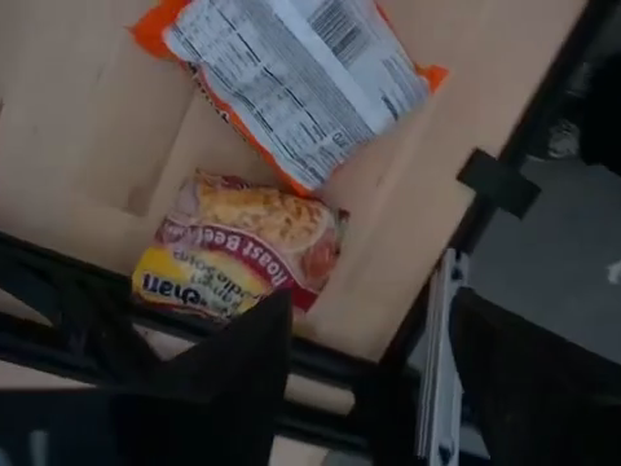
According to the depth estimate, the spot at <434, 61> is 25.9 centimeters from the camera.
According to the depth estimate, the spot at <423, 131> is 27.3 centimeters from the camera.
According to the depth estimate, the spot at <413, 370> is 29.4 centimeters from the camera.
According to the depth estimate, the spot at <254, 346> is 7.3 centimeters from the camera.
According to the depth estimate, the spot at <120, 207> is 27.0 centimeters from the camera.
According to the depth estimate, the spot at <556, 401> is 5.9 centimeters from the camera.
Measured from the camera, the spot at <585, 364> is 6.2 centimeters away.
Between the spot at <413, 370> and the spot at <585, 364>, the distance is 24.6 centimeters.
